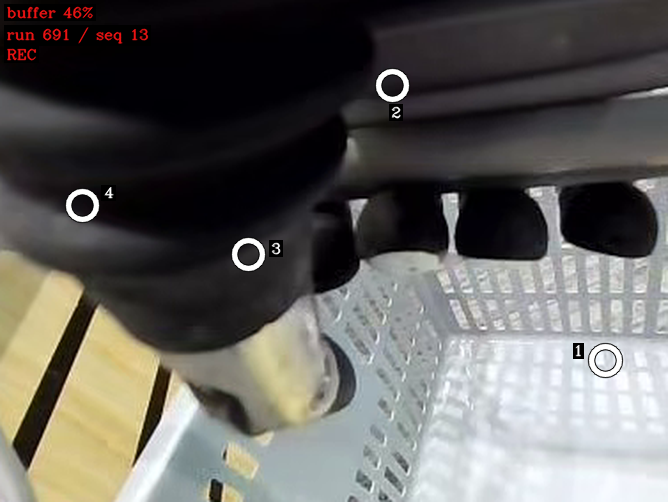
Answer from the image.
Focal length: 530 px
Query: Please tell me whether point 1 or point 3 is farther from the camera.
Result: Point 1.
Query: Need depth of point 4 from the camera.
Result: About 59 millimetres.
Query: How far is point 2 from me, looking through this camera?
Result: About 72 millimetres.
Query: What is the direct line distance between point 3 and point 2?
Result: About 30 millimetres.
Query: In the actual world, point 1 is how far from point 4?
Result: About 352 millimetres.
